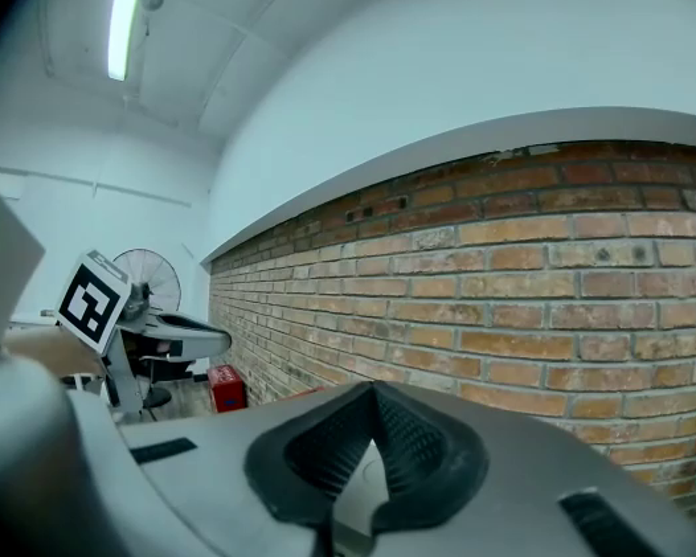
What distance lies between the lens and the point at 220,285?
173.4 cm

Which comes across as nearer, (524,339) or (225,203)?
(524,339)

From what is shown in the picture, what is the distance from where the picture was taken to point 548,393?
23.2cm

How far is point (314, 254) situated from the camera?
2.454ft

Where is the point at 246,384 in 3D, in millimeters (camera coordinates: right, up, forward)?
(-659, -667, 1150)

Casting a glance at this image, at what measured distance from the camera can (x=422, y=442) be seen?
6.6 centimetres

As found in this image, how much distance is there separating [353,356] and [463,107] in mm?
659

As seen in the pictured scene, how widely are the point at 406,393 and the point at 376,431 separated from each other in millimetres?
33

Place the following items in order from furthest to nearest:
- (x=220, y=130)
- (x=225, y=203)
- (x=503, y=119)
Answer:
(x=220, y=130)
(x=225, y=203)
(x=503, y=119)

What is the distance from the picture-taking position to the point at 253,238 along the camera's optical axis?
3.993 feet

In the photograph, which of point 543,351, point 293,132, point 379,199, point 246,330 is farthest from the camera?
point 246,330

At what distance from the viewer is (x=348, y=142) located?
46.5 centimetres

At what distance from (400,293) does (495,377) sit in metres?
0.289

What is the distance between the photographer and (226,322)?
4.892ft

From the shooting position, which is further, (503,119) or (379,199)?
(379,199)

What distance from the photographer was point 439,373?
1.291ft

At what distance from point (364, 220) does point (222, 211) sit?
1336 mm

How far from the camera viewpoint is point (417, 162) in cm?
39.4

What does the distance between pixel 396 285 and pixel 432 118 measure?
1.268 feet

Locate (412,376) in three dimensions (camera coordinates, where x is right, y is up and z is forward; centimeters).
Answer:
(15.0, -23.9, 43.9)

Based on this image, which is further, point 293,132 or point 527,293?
point 293,132

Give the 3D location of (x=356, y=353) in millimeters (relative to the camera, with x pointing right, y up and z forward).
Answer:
(22, -220, 564)

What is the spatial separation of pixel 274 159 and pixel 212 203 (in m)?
1.559
